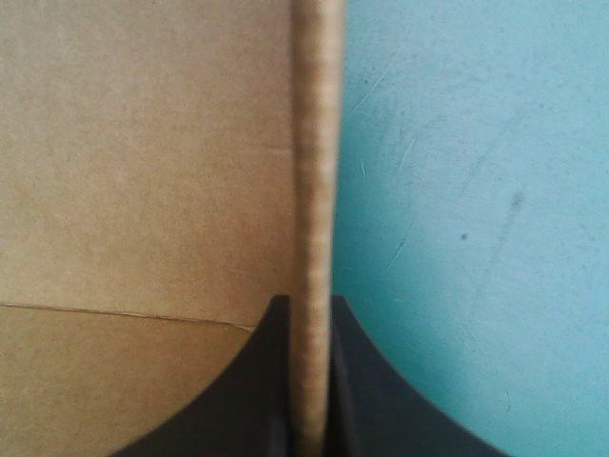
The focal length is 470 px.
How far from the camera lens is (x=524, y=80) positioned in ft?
0.957

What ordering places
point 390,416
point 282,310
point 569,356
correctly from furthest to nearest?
1. point 569,356
2. point 282,310
3. point 390,416

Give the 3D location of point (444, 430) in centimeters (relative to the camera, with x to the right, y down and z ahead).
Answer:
(2.0, 3.1, 6.6)

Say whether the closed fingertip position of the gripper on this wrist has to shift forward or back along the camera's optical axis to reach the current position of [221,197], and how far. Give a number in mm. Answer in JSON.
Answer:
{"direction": "forward", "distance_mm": 47}

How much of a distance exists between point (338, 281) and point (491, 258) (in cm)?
9.6

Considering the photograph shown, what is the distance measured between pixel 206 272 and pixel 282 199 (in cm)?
4.1

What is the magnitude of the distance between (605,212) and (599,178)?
21mm

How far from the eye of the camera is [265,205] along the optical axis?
0.553 ft

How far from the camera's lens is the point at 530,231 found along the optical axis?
0.288m

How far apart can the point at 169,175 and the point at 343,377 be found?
0.110m

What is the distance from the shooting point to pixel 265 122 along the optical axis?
6.30 inches

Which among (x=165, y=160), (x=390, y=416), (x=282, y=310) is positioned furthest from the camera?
(x=165, y=160)

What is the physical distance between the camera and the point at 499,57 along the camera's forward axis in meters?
0.295

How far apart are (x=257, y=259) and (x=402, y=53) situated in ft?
0.633

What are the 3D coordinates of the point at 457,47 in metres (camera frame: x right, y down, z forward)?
(0.097, -0.100, 0.299)

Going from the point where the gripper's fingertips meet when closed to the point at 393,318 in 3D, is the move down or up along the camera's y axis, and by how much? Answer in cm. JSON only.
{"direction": "down", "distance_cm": 3.9}

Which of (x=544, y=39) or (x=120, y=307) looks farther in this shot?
(x=544, y=39)

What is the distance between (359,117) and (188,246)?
0.558 feet

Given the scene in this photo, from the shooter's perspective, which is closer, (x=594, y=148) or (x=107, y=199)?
(x=107, y=199)

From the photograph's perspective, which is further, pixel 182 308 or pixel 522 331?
pixel 522 331

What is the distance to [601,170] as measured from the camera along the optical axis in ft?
0.928

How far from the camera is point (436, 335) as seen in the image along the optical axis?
0.967ft

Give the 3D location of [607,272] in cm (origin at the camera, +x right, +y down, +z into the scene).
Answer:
(18.0, 3.9, 28.1)

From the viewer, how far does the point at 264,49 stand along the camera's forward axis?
153mm

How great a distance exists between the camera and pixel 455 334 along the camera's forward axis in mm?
293

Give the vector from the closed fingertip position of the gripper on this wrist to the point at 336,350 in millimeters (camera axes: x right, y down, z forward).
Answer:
(5, -4, -32)

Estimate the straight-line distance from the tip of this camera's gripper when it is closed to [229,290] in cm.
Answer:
6.4
